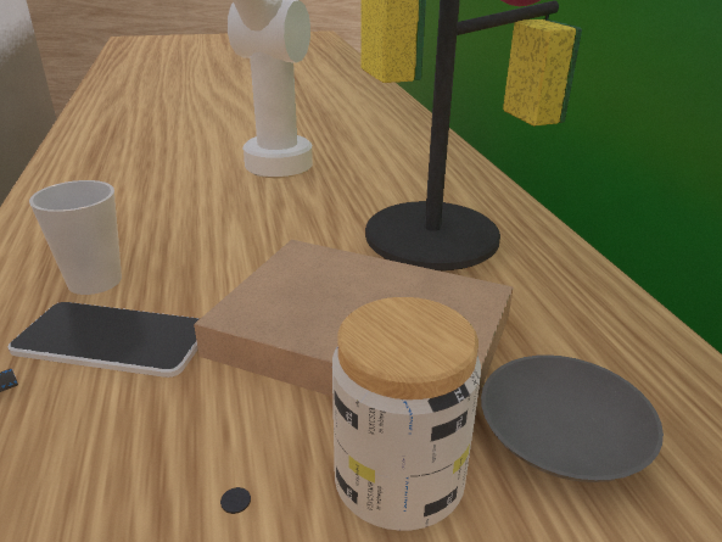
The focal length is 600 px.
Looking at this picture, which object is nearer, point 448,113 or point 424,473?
point 424,473

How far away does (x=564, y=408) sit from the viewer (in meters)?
0.440

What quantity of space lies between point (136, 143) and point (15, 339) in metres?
0.527

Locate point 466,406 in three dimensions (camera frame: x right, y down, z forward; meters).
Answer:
(0.056, 0.072, 0.318)

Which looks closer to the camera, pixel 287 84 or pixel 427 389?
pixel 427 389

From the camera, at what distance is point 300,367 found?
45.4cm

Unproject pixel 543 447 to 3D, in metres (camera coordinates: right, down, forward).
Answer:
(0.125, 0.121, 0.407)

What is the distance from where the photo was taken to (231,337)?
1.538 feet

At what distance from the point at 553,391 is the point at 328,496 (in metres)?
0.190

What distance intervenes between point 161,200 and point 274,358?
0.392m

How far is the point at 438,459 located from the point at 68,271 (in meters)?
0.406

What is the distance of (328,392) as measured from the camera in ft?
1.493

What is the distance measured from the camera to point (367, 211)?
744 millimetres

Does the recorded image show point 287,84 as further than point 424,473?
Yes

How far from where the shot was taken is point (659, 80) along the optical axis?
0.754 m

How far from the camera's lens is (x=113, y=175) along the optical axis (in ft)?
2.746

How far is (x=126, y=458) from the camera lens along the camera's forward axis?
40.4cm
